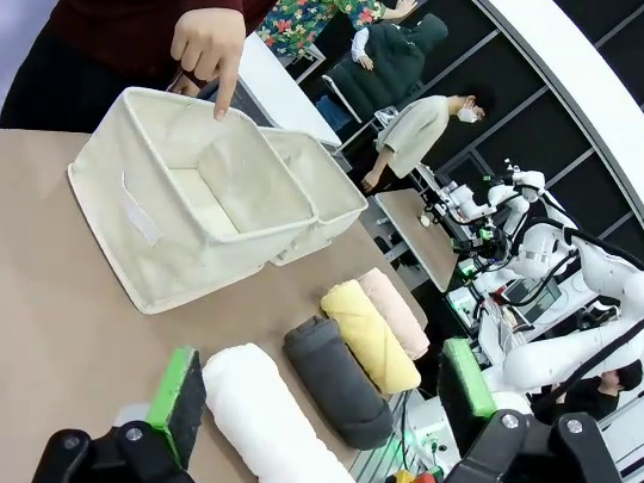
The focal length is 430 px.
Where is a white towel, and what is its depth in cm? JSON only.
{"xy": [253, 407], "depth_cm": 40.5}
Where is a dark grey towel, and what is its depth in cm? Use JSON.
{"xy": [335, 382], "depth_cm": 56.0}
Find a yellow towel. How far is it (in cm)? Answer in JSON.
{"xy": [346, 304], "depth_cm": 73.4}
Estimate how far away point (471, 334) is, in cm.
217.5
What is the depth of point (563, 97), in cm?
358.1
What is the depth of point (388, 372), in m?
0.713
